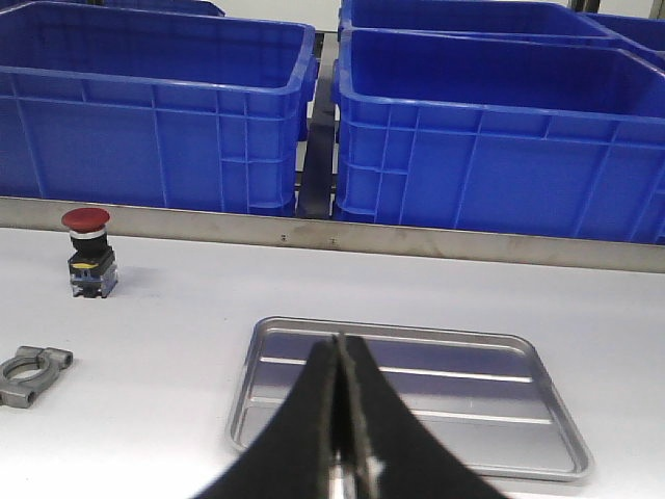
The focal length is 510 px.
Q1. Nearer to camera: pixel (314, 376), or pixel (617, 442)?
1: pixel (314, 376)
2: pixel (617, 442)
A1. 1

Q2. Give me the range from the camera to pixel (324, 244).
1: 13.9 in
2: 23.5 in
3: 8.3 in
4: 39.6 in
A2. 2

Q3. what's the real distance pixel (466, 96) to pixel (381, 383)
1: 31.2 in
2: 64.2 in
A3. 1

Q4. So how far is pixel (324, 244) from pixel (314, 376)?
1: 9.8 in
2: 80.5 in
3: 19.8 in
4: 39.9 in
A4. 3

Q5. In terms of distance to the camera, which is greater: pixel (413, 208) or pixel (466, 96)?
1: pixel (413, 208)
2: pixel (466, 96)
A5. 2

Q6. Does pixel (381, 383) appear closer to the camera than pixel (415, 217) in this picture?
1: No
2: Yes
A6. 2

